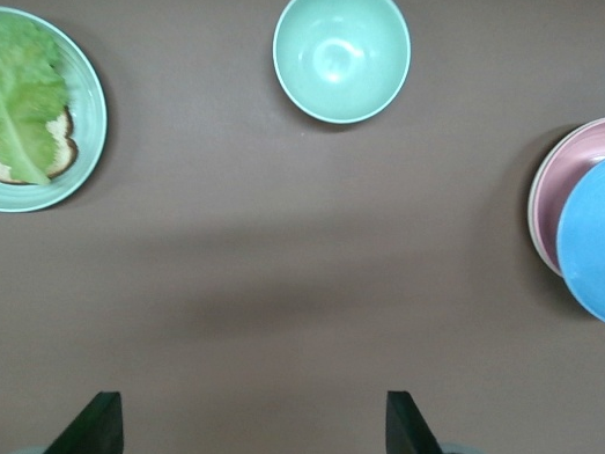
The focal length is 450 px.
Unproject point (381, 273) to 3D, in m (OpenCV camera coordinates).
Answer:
(0.091, 0.055, 0.528)

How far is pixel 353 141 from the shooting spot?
50.2 cm

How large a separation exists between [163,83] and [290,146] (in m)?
0.150

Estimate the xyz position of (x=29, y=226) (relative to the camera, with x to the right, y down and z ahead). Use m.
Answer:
(-0.298, -0.001, 0.473)

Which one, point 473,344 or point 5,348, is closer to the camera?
point 5,348

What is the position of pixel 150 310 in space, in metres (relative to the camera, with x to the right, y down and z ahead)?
(-0.172, 0.095, 0.501)

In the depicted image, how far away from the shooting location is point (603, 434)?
1.949 ft

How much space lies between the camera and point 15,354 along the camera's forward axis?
0.491 metres

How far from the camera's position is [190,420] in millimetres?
526

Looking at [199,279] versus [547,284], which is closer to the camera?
[199,279]

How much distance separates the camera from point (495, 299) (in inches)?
21.61

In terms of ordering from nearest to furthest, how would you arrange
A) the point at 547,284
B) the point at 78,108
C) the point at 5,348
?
1. the point at 78,108
2. the point at 5,348
3. the point at 547,284

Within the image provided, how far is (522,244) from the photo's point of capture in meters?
0.542

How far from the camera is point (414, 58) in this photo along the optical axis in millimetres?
497

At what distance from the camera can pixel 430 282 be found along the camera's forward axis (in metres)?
0.536

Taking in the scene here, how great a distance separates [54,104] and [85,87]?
35 mm

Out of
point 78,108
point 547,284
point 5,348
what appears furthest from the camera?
point 547,284

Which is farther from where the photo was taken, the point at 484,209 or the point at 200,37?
the point at 484,209

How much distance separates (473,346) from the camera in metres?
0.555

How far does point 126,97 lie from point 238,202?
162 millimetres

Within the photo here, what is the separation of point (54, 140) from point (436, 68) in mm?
413

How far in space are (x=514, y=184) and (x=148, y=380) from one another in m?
0.483

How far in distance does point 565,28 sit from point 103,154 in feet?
1.732
